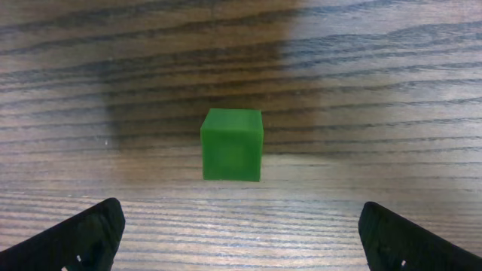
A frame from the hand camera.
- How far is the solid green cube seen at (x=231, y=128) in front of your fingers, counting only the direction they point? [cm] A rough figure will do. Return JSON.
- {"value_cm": 2}
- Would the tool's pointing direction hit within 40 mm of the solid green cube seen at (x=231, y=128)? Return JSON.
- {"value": true}
